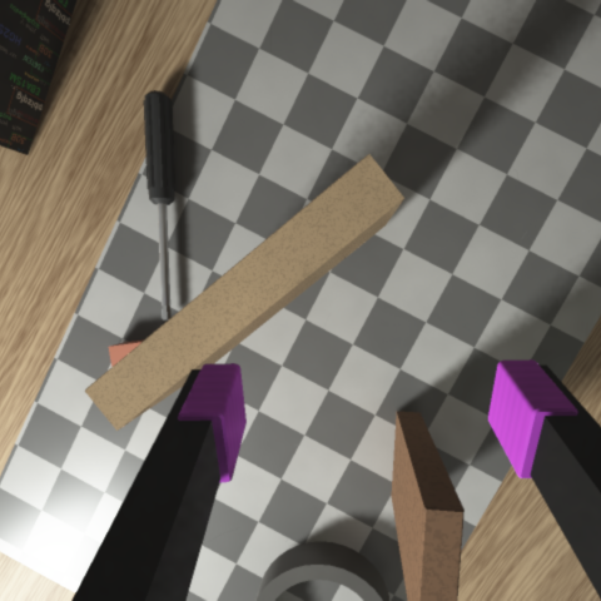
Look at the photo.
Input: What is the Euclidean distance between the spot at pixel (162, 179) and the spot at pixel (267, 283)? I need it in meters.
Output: 0.14
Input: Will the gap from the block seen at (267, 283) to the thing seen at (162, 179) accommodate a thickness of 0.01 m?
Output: Yes.
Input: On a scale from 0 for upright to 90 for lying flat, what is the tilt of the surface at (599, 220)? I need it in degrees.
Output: 90
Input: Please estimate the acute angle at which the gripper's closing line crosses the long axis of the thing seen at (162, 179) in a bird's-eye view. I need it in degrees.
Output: 90
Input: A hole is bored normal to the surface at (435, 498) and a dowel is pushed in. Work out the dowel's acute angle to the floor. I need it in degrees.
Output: 0
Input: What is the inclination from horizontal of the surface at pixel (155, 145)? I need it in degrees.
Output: 7
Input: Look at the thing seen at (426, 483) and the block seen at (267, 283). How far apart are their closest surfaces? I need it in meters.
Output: 0.11
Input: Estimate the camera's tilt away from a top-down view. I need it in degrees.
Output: 9
